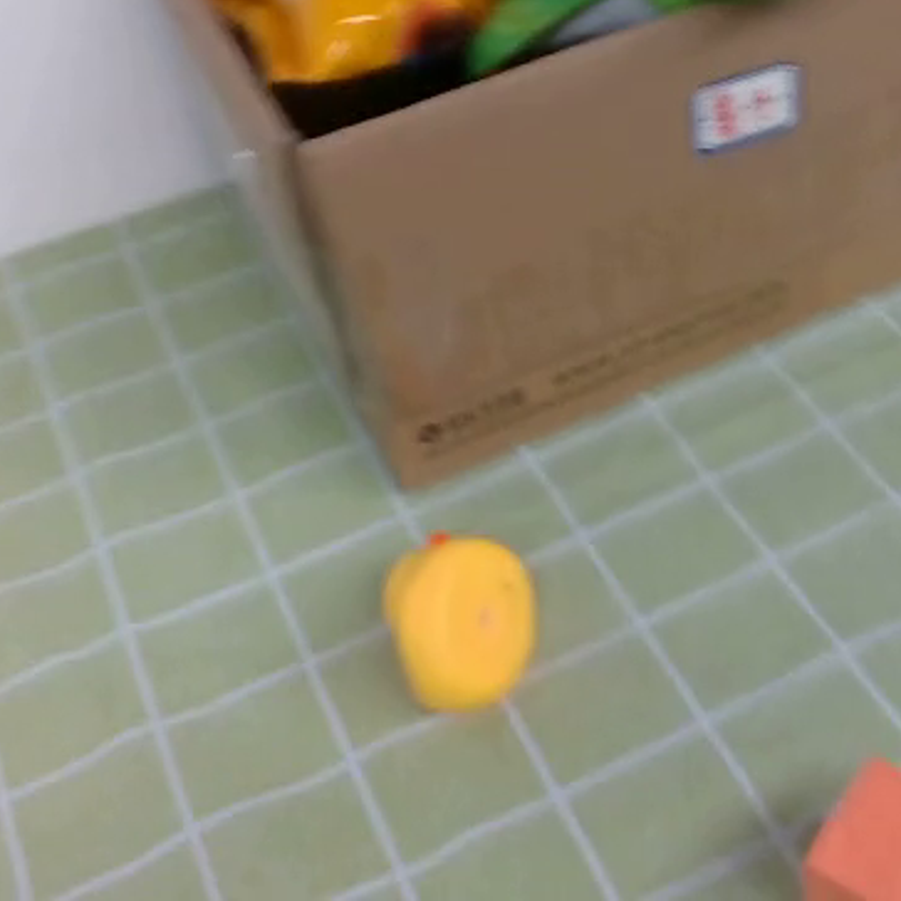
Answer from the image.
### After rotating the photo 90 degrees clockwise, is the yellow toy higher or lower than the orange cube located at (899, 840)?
Higher.

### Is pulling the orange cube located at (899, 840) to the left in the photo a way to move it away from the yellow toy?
No.

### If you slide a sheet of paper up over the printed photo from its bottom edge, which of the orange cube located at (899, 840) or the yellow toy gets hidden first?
The orange cube.

